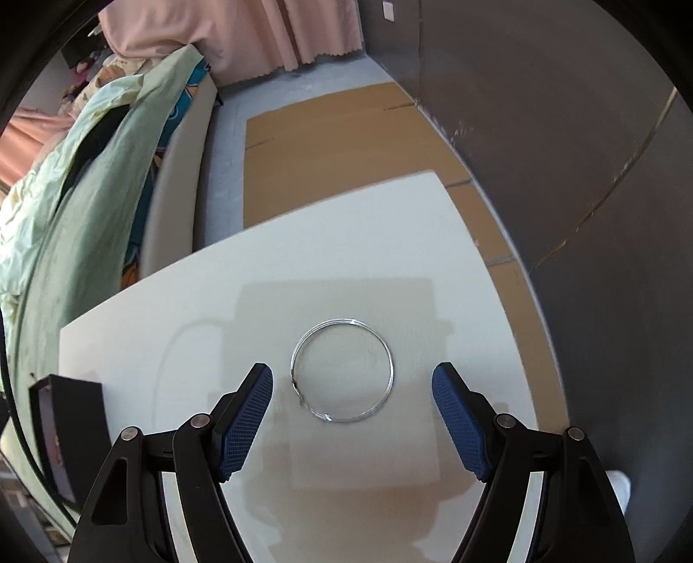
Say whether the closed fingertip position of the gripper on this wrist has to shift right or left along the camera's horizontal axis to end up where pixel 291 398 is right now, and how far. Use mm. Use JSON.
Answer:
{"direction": "left", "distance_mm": 31}

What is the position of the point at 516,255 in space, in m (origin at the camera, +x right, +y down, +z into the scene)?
(0.418, -0.107, 0.573)

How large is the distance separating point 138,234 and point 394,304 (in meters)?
0.551

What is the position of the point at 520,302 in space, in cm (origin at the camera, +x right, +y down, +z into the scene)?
(40.2, 1.0, 53.8)

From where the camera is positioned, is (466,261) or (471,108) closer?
(466,261)

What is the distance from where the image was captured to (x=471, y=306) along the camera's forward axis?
0.414 ft

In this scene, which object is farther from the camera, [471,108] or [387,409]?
[471,108]

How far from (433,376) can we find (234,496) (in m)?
0.134

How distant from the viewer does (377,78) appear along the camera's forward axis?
90.4 cm

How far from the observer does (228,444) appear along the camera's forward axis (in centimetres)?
6.8

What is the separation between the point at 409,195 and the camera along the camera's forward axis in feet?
0.495

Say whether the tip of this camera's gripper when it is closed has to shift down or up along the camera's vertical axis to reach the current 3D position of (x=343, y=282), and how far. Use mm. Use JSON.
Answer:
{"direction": "up", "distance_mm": 45}

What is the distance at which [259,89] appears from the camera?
101.7cm

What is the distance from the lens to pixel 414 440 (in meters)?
0.112

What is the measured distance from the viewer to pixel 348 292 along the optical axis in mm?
140

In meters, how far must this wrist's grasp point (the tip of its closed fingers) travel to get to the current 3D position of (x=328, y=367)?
0.012

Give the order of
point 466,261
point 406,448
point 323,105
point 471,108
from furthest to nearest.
point 323,105 → point 471,108 → point 466,261 → point 406,448

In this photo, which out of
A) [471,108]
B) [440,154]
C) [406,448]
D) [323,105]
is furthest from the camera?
[323,105]

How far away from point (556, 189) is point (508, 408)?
482 millimetres

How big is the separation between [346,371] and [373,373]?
0.044ft

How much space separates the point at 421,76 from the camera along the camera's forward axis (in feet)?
2.168

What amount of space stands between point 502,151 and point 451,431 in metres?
0.644

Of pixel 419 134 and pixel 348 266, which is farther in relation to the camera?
pixel 419 134

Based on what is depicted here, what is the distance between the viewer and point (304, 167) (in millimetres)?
757

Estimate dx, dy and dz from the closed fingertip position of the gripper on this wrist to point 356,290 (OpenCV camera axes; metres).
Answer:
(0.002, -0.041, 0.010)

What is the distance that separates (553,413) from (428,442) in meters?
0.589

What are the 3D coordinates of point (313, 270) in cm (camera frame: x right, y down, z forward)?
(-2.0, -1.6, 14.7)
